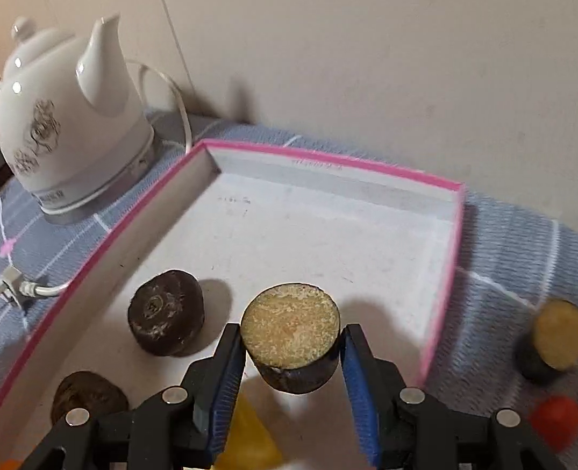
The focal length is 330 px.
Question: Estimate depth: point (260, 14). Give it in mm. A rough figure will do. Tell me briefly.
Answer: Maybe 218 mm.

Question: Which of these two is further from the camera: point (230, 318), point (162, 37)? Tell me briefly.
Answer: Point (162, 37).

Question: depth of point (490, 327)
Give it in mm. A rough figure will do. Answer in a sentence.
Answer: I'd estimate 136 mm.

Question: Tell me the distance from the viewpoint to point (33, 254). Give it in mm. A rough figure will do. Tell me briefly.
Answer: Maybe 249 mm.

